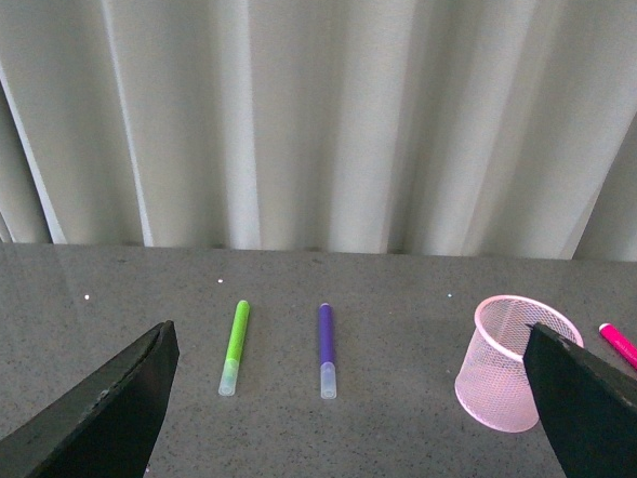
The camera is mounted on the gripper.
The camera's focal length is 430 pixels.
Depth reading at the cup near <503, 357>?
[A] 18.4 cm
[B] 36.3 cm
[B] 36.3 cm
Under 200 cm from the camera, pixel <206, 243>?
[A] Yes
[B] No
[A] Yes
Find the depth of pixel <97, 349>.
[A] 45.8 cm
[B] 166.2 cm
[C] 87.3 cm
[A] 45.8 cm
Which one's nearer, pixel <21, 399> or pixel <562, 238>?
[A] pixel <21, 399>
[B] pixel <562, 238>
[A] pixel <21, 399>
